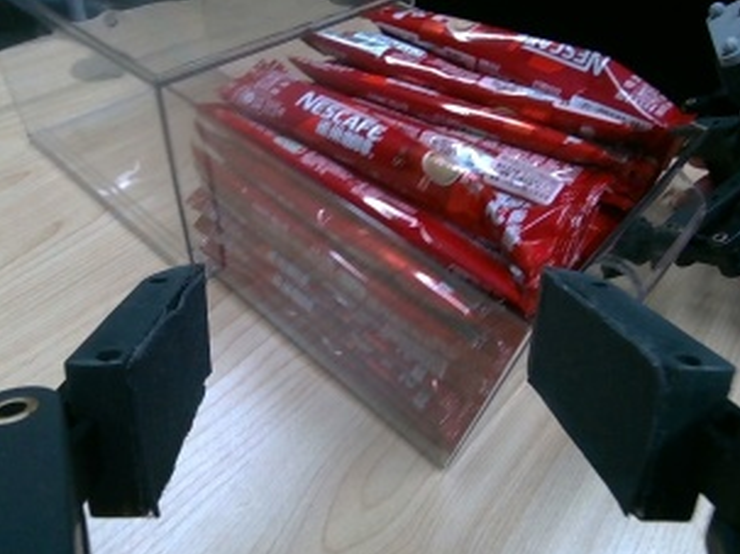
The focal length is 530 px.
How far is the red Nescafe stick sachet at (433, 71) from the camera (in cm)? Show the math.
Physical span ≈ 14.0 cm
Edge pixels: (313, 32), (640, 140)
Span in the image = √((640 - 313)² + (140 - 32)²) = 344 px
Distance from the camera = focal length × physical span / span in the image = 530 × 14.0 / 344 = 21.6 cm
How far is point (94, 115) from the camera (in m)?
0.246
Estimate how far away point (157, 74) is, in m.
0.194
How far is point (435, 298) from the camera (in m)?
0.160
